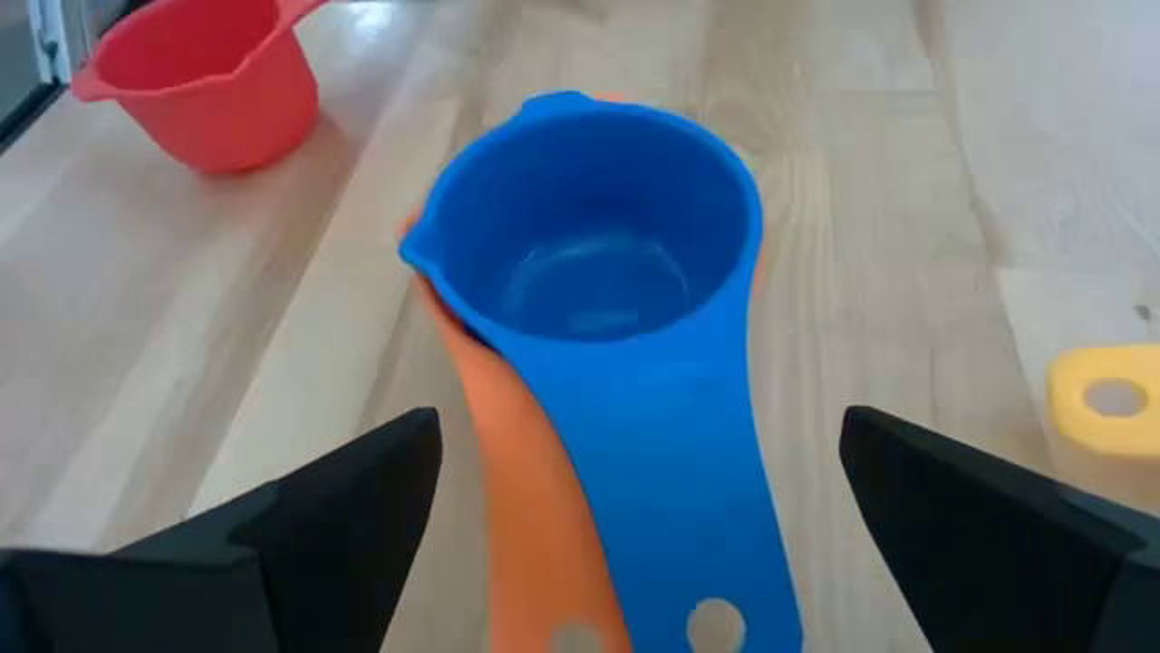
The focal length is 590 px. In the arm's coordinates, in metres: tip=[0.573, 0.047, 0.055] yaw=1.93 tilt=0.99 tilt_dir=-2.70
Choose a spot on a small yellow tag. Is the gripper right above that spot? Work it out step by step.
Small yellow tag: at (1106, 394)
Spot straight below the gripper: (639, 430)
Offset right in the picture ≈ 0.110 m
Offset up in the picture ≈ 0.019 m
Picture right, in the arm's axes = (cos(yaw), sin(yaw)) = (cos(1.93), sin(1.93)) = (-0.352, 0.936)
Picture up, in the arm's axes = (-sin(yaw), cos(yaw)) = (-0.936, -0.352)
Move = offset right × picture right + offset up × picture up = 0.110 × (-0.352, 0.936) + 0.019 × (-0.936, -0.352) = (-0.057, 0.096) m
Goal = tip + move = (0.573, 0.047) + (-0.057, 0.096) = (0.516, 0.143) m
Length of the move = √((-0.057)² + 0.096²) = 0.112 m
Lined up (within 0.02 m)? 0.112 ≥ 0.02, so no
